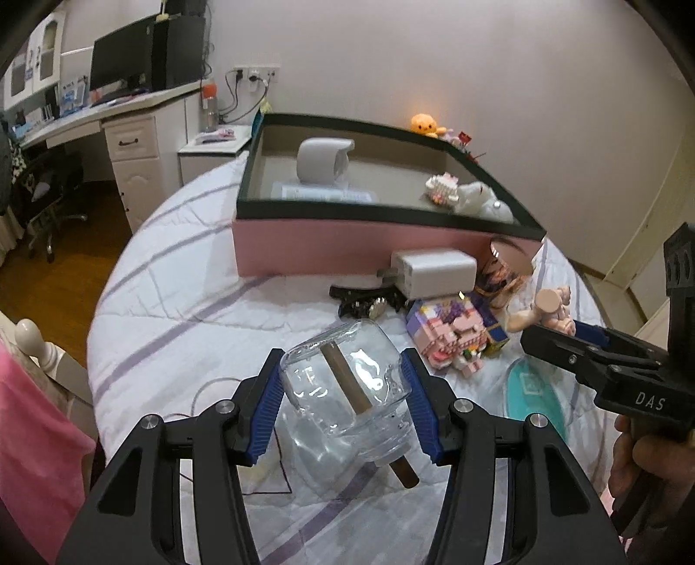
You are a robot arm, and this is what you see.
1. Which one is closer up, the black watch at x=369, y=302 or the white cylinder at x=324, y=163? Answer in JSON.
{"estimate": "black watch"}
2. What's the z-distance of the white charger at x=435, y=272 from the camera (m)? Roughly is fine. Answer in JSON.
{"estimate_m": 0.16}
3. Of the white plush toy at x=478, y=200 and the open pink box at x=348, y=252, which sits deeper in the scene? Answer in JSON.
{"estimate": "white plush toy"}
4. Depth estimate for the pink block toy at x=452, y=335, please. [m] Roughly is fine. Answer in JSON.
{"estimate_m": 0.15}
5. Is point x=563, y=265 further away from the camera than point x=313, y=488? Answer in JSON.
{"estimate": true}
